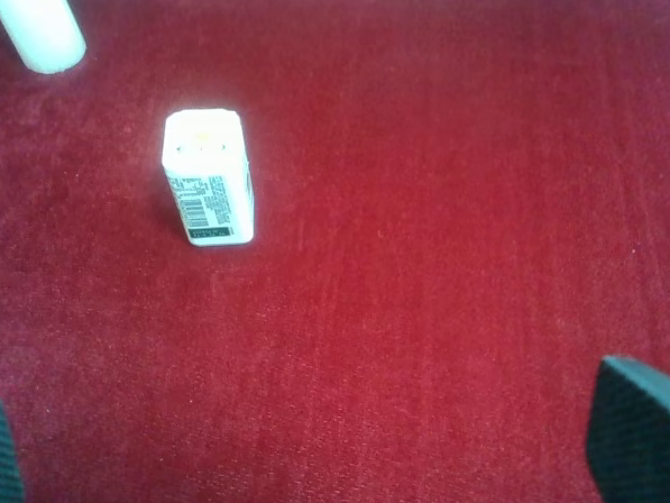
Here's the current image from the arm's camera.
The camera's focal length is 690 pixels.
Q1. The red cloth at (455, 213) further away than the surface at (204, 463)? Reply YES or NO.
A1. YES

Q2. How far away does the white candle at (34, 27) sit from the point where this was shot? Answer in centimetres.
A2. Looks like 52.6 centimetres.

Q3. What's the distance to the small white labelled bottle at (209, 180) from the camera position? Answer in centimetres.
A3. The small white labelled bottle at (209, 180) sits about 39.3 centimetres away.

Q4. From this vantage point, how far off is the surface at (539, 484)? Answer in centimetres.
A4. 35.8 centimetres, roughly.

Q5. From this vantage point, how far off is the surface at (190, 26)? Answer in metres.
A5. Approximately 0.580 metres.

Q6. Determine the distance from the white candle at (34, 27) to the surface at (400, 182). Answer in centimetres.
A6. Estimated: 29.7 centimetres.

